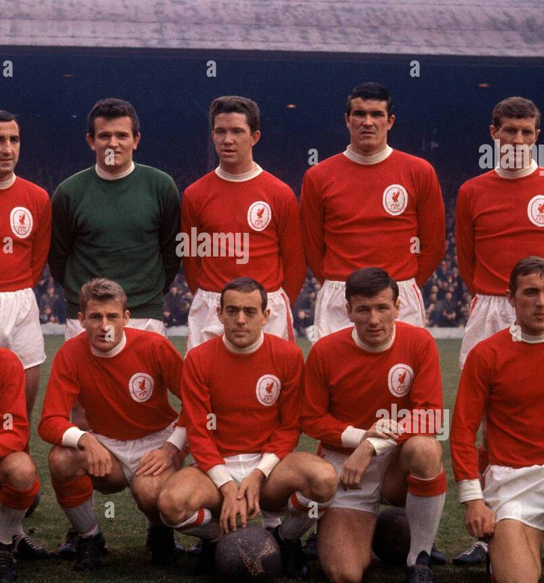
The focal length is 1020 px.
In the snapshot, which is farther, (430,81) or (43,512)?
(430,81)

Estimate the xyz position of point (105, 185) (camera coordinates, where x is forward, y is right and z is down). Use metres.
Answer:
(4.83, -0.79, -0.50)

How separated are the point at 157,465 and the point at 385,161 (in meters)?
1.79

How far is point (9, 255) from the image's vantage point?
15.4 ft

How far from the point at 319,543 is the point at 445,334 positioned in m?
17.9

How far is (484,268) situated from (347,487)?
1.34m

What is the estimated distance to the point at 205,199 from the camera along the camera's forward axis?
4886mm

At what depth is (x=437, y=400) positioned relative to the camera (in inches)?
167

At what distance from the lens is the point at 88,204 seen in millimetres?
4792

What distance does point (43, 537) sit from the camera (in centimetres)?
490

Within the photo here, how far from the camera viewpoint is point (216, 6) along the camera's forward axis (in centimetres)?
2217

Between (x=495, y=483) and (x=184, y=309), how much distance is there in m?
17.2

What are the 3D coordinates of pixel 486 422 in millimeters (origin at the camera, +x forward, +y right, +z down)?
(4484, 920, 563)

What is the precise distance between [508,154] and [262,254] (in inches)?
47.7

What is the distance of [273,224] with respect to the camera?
4903 mm

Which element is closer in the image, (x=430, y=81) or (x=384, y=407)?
(x=384, y=407)

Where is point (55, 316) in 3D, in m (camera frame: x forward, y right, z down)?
(21.17, -4.52, 0.52)

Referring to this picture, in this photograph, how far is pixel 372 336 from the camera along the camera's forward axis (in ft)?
13.9

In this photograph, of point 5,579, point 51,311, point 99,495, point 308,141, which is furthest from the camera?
point 308,141

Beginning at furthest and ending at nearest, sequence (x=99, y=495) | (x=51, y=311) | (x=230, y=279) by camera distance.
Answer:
(x=51, y=311), (x=99, y=495), (x=230, y=279)

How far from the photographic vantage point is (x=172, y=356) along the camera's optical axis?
4.50 meters

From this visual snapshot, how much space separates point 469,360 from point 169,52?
16530mm

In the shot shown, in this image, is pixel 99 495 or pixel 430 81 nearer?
pixel 99 495
